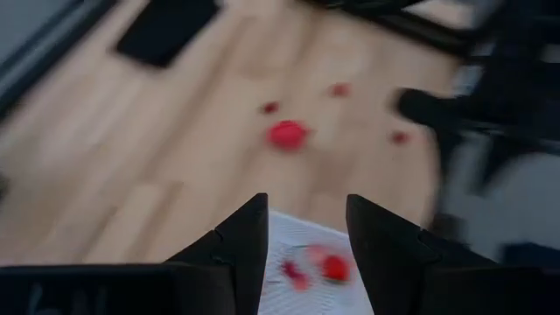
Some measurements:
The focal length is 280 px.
Would a 3 cm slot accommodate the small red cherry located at x=286, y=132 widthwise? (yes/no)
No.
Could you estimate how far the small red cherry located at x=286, y=132 is from the camera? (Unit: cm) Number only.
47.2
